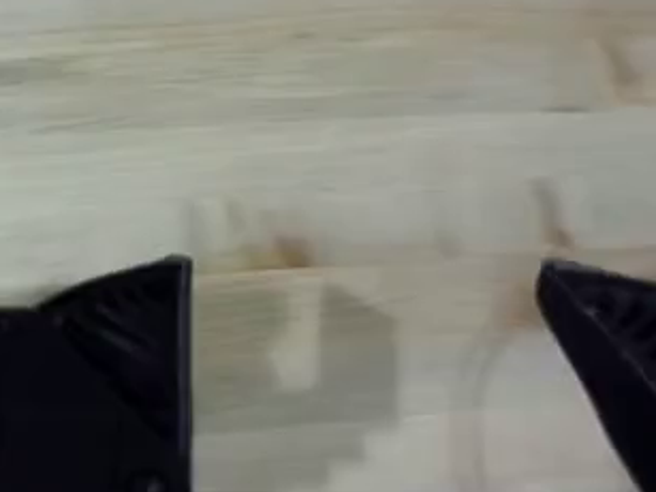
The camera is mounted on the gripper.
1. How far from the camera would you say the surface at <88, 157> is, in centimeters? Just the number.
45.2
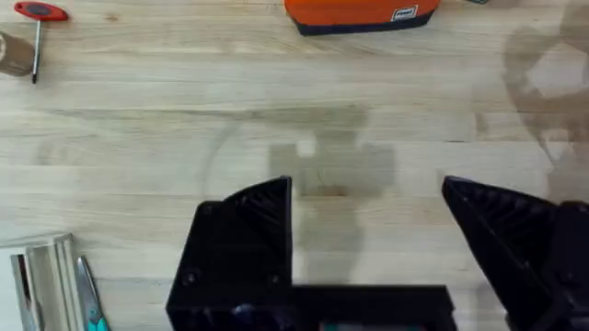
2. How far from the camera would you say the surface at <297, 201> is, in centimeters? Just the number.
55.0
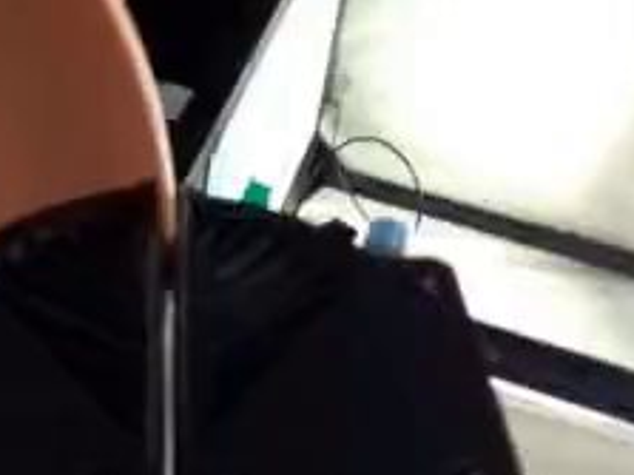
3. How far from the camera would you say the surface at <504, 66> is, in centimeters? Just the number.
285.7
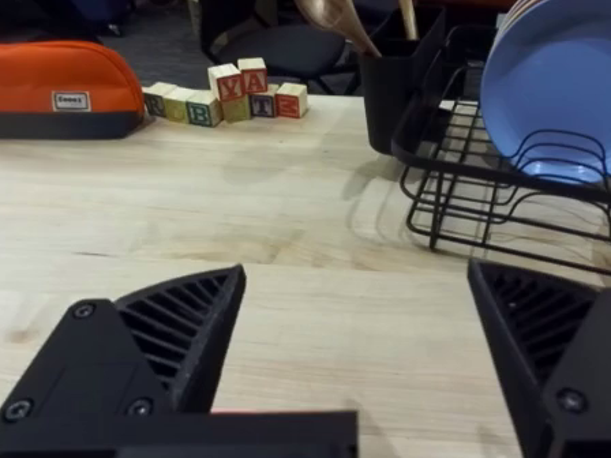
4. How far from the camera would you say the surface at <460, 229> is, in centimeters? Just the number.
43.3
